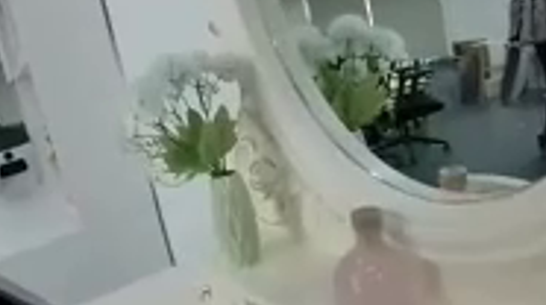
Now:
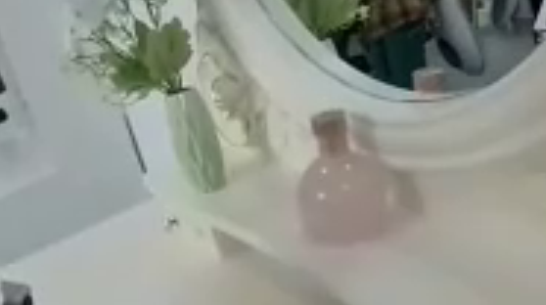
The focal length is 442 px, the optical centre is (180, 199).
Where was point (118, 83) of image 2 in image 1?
[170, 164]
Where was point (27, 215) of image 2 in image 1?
[49, 269]
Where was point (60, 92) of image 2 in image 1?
[90, 152]
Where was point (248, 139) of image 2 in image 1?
[280, 218]
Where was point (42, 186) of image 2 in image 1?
[66, 241]
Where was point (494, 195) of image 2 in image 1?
[510, 288]
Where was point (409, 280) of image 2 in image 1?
out of view
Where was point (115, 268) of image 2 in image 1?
out of view
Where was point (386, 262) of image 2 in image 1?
out of view
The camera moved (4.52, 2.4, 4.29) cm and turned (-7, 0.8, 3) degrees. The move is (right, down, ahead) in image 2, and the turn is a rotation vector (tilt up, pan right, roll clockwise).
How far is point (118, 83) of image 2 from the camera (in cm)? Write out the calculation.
Same point in image 1: (170, 164)
Lens distortion: small
With the camera's turn undone = (170, 164) rotated by (7, -0.8, -3) degrees = (160, 110)
Disparity in x = 160 - 118 = 42 px
Pixels from centre = 160 - 180 = -20 px
Depth = (focal length * move right - pixels from centre * move ahead) / disparity = (442 * 4.52 - (-20) * 4.29) / 42 = (1997.84 - (-85.8)) / 42 = 2083.64 / 42 = 49.6 cm
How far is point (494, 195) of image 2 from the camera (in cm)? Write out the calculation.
Same point in image 1: (510, 288)
Lens distortion: too large to triangulate
Depth ~ 28.8 cm
